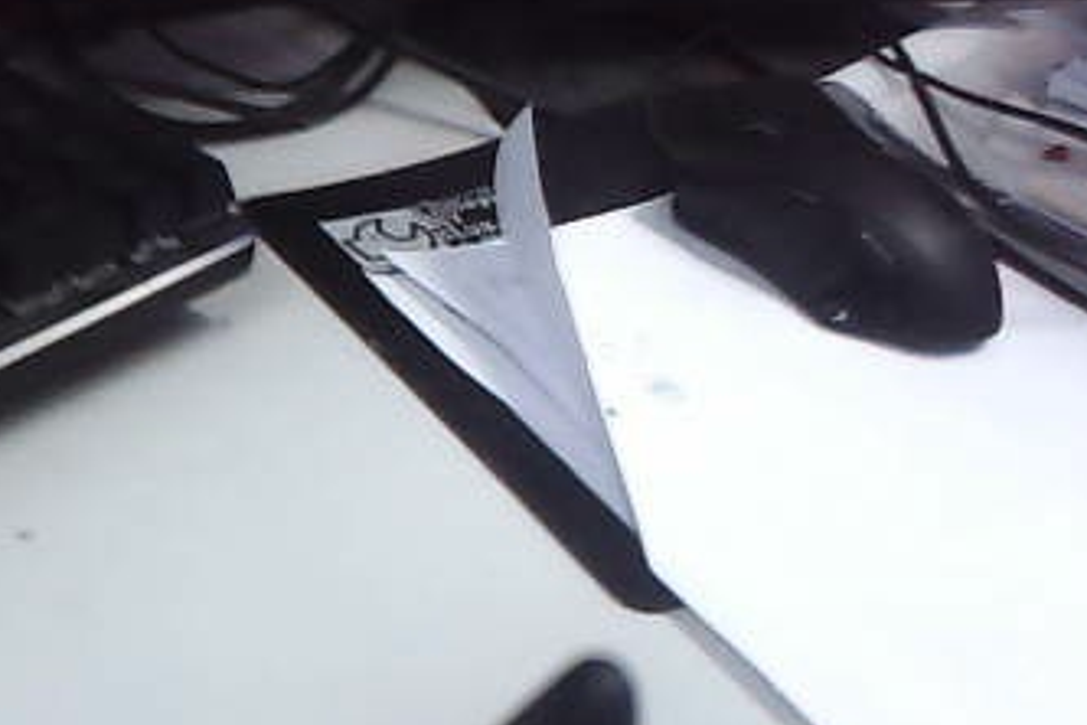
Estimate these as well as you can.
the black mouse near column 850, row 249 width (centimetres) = 5.7
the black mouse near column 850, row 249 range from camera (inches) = 17.5
